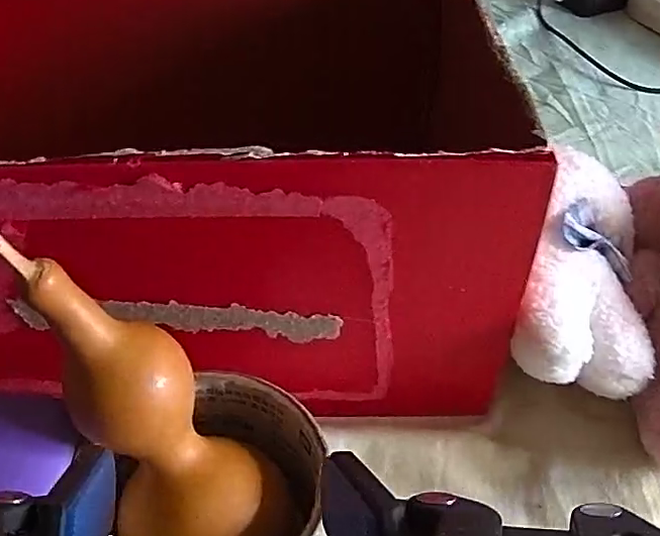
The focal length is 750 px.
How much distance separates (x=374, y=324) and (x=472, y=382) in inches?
1.92

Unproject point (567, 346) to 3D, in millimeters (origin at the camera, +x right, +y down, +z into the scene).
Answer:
(81, 26, 246)

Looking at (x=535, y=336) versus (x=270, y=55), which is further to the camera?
(x=270, y=55)

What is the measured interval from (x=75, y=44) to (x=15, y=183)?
0.194 m

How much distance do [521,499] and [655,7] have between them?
472 millimetres

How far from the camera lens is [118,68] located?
381 mm

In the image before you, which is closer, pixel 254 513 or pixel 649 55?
pixel 254 513

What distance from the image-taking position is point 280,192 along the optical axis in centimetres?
20.9

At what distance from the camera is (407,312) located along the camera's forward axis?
24.3 centimetres

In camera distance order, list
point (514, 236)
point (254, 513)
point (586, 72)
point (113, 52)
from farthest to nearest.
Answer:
point (586, 72) → point (113, 52) → point (514, 236) → point (254, 513)

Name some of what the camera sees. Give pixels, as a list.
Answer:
- tape roll (278, 433)
- brown gourd (165, 422)

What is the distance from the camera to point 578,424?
0.285m

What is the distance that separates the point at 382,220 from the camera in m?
0.217

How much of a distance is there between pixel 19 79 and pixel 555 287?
0.301m

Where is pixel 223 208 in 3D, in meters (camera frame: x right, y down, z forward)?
(-0.030, -0.017, 0.212)

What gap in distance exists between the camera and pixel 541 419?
0.940 feet

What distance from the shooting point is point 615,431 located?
0.281 m

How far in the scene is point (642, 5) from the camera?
1.887 ft
